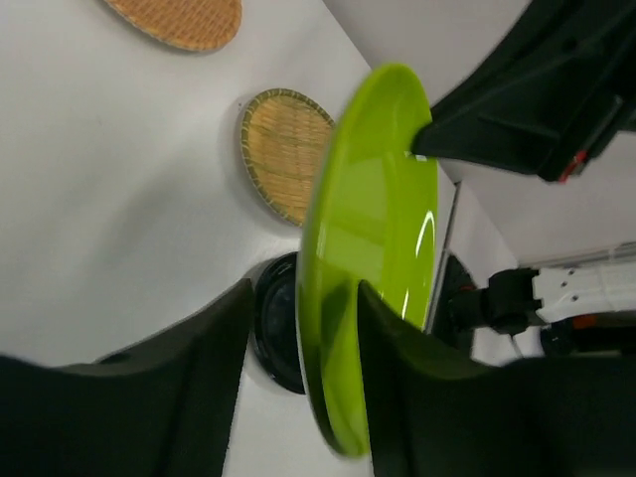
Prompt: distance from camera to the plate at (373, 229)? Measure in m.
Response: 0.184m

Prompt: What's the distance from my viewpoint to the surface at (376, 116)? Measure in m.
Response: 0.160m

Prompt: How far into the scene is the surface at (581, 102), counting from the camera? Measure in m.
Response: 0.190m

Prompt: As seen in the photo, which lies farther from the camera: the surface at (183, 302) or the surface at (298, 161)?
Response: the surface at (298, 161)

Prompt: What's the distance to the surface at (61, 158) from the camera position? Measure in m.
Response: 0.301m

